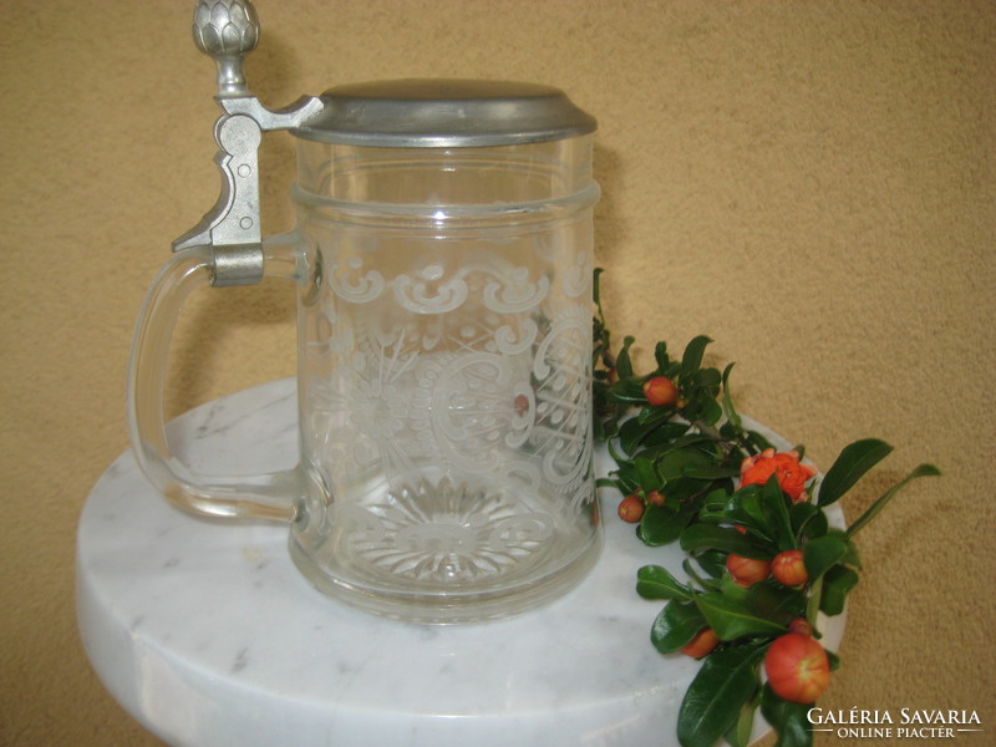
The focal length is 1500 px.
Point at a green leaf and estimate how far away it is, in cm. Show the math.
Pixel: (890, 494)
Edge pixels: (848, 530), (933, 465)
Apparent size = sqrt((933 - 848)**2 + (530 - 465)**2) = 107 px
True size ~ 3.2 cm
Depth = focal length * true size / apparent size = 1500 * 3.2 / 107 = 44.9 cm
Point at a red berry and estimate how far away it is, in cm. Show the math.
Pixel: (797, 667)
Edge pixels: (781, 636), (814, 701)
Apparent size = sqrt((814 - 781)**2 + (701 - 636)**2) = 73 px
True size ~ 2.0 cm
Depth = focal length * true size / apparent size = 1500 * 2.0 / 73 = 41.1 cm
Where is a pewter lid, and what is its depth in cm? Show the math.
Pixel: (445, 113)
Edge pixels: (293, 131), (594, 118)
Apparent size = sqrt((594 - 293)**2 + (131 - 118)**2) = 301 px
True size ~ 8.8 cm
Depth = focal length * true size / apparent size = 1500 * 8.8 / 301 = 43.9 cm
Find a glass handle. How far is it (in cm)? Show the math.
Pixel: (151, 408)
Edge pixels: (158, 274), (223, 516)
Apparent size = sqrt((223 - 158)**2 + (516 - 274)**2) = 251 px
True size ~ 8.0 cm
Depth = focal length * true size / apparent size = 1500 * 8.0 / 251 = 47.8 cm
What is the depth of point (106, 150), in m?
0.63
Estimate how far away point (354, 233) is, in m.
0.46
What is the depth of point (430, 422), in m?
0.47
